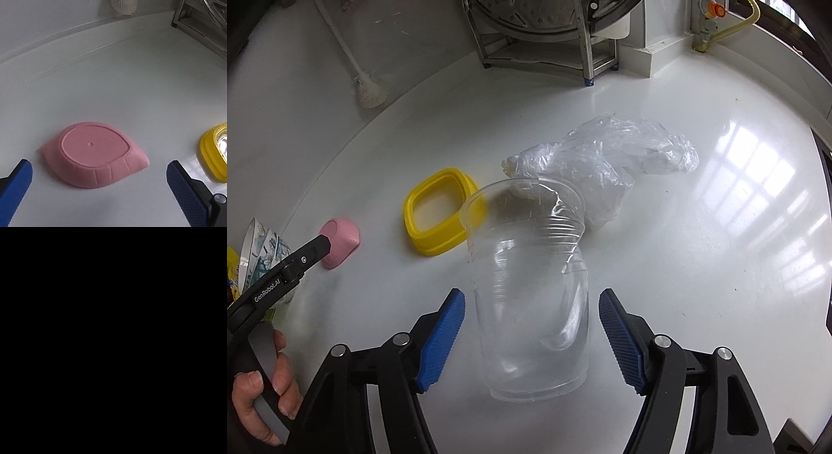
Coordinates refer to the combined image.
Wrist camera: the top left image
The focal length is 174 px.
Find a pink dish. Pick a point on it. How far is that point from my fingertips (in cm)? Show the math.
Where the fingertips would meet: at (99, 158), depth ≈ 13.1 cm
Pink dish: at (94, 154), depth ≈ 13.5 cm
Forward = object depth - fingertip depth = 13.5 - 13.1 = 0.4 cm
Right of the fingertips ≈ -0.4 cm
Down from the fingertips ≈ -0.2 cm
Total distance = sqrt(forward^2 + right^2 + down^2) = sqrt(0.4^2 + (-0.4)^2 + (-0.2)^2) = 0.6 cm
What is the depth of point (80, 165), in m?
0.129
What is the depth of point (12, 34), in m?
0.158
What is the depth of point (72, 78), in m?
0.215
